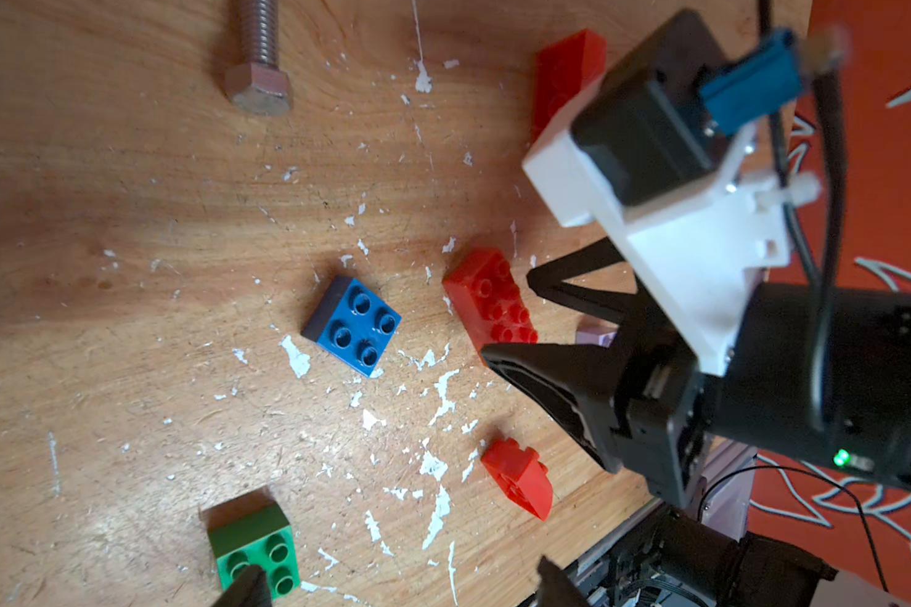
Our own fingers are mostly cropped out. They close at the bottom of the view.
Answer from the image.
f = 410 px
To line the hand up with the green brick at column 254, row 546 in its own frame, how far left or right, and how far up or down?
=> The alignment correction needed for the green brick at column 254, row 546 in gripper coordinates is 60 mm left and 60 mm down.
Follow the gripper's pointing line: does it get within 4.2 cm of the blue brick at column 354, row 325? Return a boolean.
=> True
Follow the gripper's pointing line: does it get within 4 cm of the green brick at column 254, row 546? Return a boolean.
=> False
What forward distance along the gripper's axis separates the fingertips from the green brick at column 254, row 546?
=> Counting only the direction the gripper points, the green brick at column 254, row 546 is ahead of the jaw tips by 59 mm.
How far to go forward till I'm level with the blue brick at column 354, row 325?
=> Ignoring sideways offset, the blue brick at column 354, row 325 is ahead of the fingertips along the gripper's pointing direction by 105 mm.
